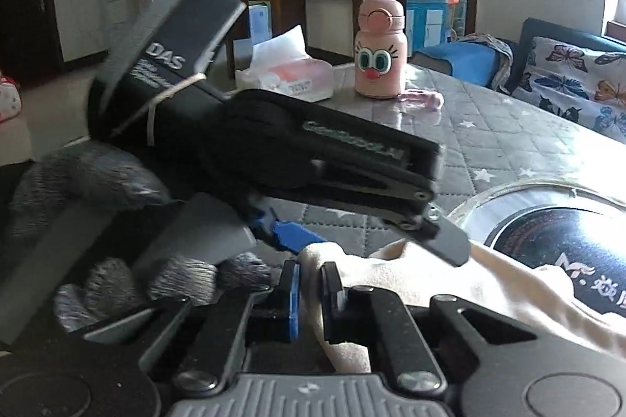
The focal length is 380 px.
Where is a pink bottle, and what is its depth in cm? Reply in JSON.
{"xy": [380, 46], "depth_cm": 53.8}
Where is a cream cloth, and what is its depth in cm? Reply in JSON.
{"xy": [538, 298], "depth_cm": 19.5}
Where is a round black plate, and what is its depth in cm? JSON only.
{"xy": [623, 268], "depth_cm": 24.4}
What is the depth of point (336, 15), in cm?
294.1
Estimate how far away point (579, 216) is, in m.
0.31
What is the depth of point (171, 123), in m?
0.14
